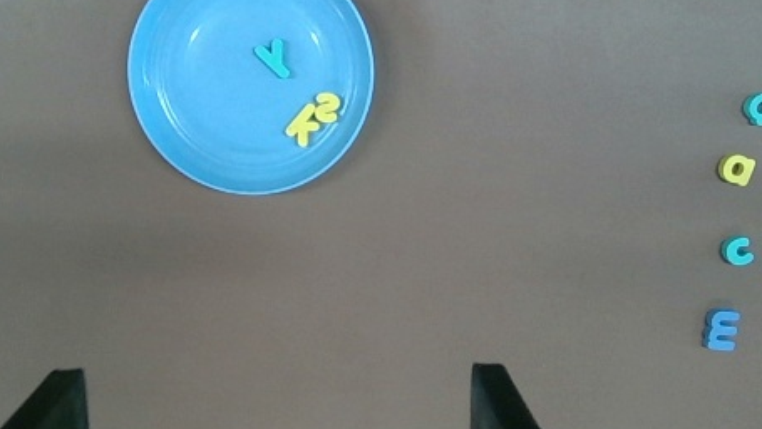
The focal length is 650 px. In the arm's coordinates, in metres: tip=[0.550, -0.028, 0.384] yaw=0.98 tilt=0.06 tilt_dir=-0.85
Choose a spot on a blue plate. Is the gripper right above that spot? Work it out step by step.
Blue plate: pixel (198, 96)
Going straight down, the gripper lands at: (318, 141)
Gap right in the picture ≈ -0.099 m
Gap up in the picture ≈ 0.040 m
Picture right, in the arm's axes = (cos(yaw), sin(yaw)) = (cos(0.98), sin(0.98)) = (0.557, 0.830)
Picture up, in the arm's axes = (-sin(yaw), cos(yaw)) = (-0.830, 0.557)
Move = gap right × picture right + gap up × picture up = -0.099 × (0.557, 0.830) + 0.040 × (-0.830, 0.557) = (-0.088, -0.060) m
Goal = tip + move = (0.550, -0.028) + (-0.088, -0.060) = (0.462, -0.088) m
Length of the move = √((-0.088)² + (-0.060)²) = 0.107 m
Lined up (within 0.02 m)? 0.107 ≥ 0.02, so no
